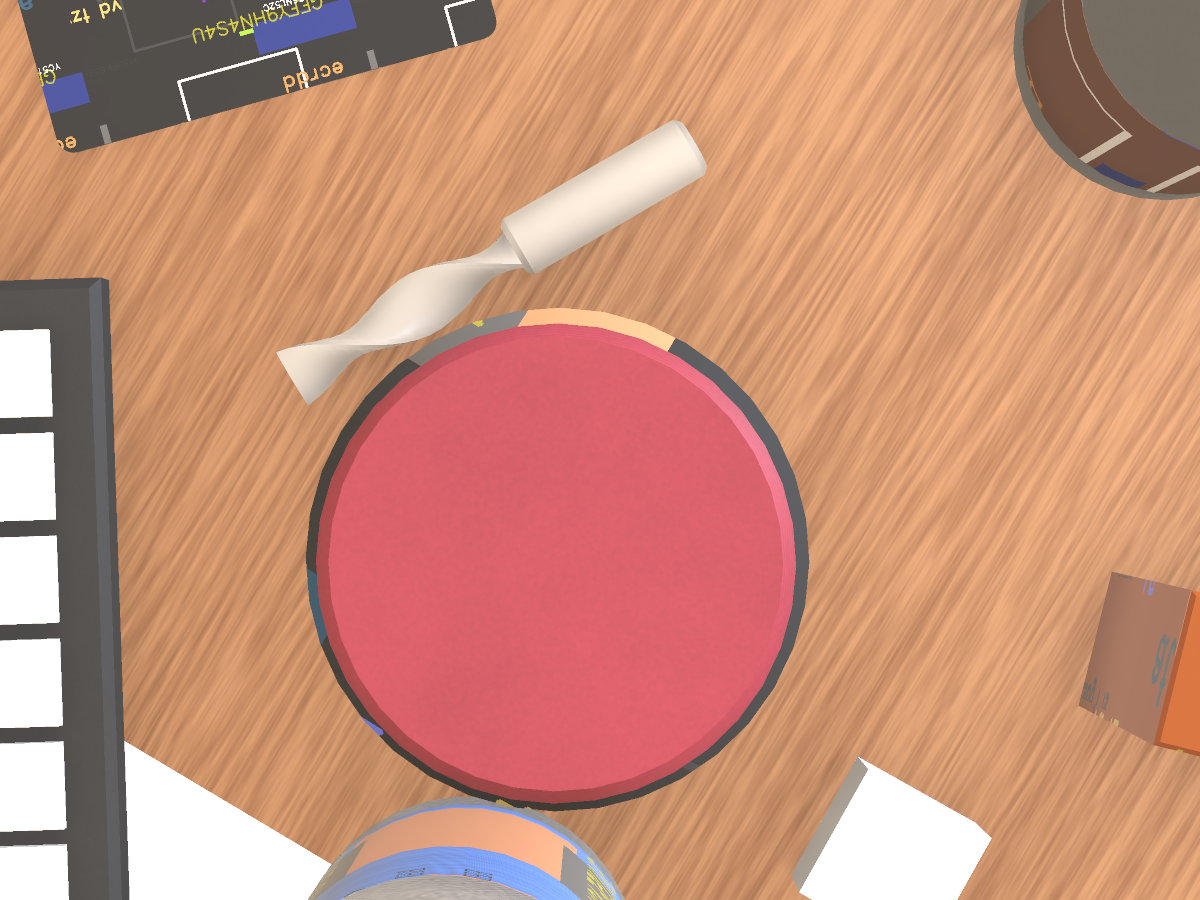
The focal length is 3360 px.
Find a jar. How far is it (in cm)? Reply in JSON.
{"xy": [557, 559], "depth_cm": 49.5}
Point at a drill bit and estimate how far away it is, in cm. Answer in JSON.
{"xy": [515, 248], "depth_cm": 62.4}
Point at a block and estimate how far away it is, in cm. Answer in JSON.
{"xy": [888, 844], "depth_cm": 61.0}
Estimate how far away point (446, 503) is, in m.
0.495
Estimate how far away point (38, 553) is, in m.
0.618
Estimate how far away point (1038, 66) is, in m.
0.605
